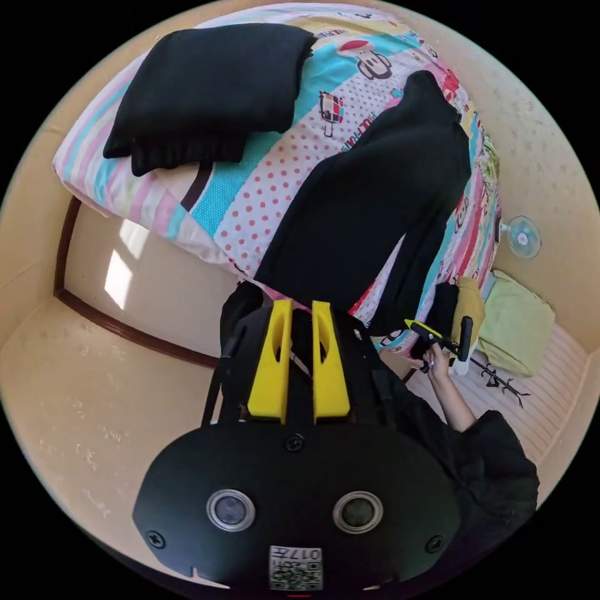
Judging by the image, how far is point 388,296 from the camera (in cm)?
38.8

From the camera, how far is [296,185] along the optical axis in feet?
0.727

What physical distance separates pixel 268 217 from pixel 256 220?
17 millimetres

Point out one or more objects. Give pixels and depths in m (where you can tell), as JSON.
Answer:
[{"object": "black long pants", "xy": [368, 213], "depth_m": 0.277}, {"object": "folded black garment", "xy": [205, 93]}, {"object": "bed", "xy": [205, 205], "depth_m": 0.185}, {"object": "small fan", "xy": [522, 237]}]

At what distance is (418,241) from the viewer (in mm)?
362

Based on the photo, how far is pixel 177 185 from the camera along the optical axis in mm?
157

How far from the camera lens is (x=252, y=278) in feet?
0.862

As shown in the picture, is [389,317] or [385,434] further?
[389,317]

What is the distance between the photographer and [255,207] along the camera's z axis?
21.3cm

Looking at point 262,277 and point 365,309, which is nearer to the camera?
point 262,277

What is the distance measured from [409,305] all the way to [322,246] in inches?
12.19

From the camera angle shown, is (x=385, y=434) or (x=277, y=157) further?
(x=277, y=157)

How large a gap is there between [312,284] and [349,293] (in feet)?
0.276

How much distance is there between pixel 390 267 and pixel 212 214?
365 mm

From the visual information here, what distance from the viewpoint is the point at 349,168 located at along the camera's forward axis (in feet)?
0.739

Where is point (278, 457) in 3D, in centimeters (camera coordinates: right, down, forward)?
(-0.8, 4.6, 4.2)

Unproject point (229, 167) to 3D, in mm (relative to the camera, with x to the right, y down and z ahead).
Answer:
(-96, -179, 173)

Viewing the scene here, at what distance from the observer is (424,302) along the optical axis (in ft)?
1.681
